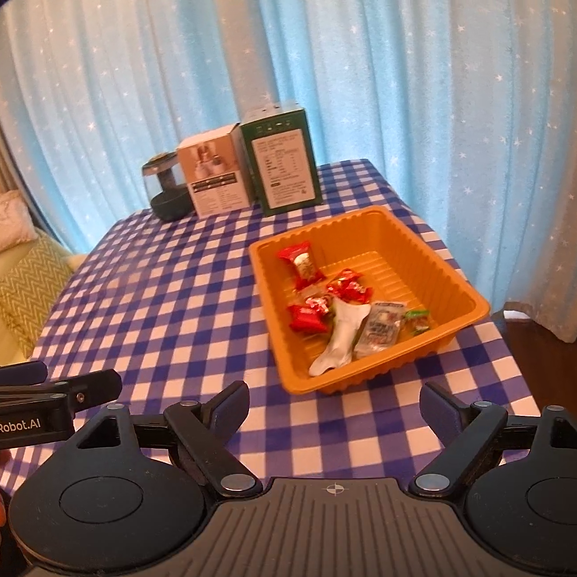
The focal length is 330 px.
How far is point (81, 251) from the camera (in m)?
1.303
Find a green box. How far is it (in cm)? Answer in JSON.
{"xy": [274, 131], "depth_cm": 54.9}
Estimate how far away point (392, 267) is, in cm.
47.9
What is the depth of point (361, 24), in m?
0.590
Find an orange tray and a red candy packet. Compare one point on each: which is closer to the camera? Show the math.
Orange tray: at (369, 241), depth ~ 51.2 cm
Red candy packet: at (299, 255), depth ~ 46.2 cm
Comparison: 46.2 < 51.2
Answer: red candy packet
